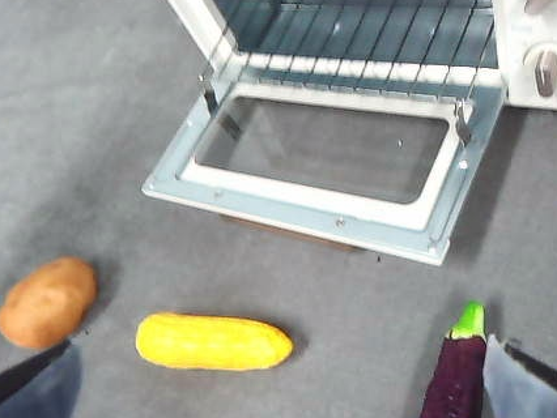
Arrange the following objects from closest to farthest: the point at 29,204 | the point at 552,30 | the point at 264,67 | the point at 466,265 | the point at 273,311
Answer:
the point at 552,30, the point at 466,265, the point at 273,311, the point at 264,67, the point at 29,204

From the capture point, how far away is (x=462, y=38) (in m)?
0.478

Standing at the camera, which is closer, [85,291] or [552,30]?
[552,30]

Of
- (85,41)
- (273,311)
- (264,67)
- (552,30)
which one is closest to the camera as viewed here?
(552,30)

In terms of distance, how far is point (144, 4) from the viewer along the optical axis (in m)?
0.792

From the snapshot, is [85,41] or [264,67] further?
[85,41]

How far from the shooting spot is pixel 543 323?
0.408 meters

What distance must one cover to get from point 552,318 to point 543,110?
18.5cm

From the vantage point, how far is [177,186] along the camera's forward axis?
0.543 meters

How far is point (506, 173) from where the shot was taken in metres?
0.479

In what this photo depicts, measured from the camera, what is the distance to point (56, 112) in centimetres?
73.9

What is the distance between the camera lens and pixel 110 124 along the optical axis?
0.693 metres

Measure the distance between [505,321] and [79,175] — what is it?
0.473 meters

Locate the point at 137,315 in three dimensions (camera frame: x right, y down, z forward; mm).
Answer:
(-129, 98, 539)

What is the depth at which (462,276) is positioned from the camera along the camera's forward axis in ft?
1.468

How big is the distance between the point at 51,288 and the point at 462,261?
1.148 feet

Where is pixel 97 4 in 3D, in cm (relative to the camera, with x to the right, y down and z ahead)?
(-24.7, -27.9, 83.3)

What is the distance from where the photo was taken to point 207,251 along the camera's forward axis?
0.549 metres

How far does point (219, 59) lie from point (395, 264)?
286mm

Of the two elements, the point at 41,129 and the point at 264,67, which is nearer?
the point at 264,67

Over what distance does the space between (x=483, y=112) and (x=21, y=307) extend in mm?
421

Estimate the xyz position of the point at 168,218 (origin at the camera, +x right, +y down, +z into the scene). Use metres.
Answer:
(-0.110, 0.010, 0.588)

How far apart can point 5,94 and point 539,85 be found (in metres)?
0.665
